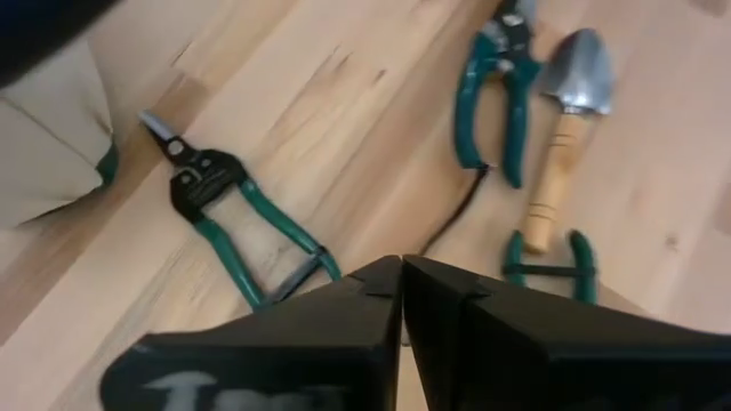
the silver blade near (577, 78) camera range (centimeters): 25
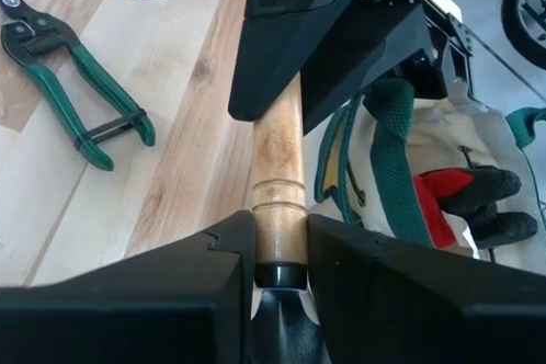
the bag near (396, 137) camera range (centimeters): 20
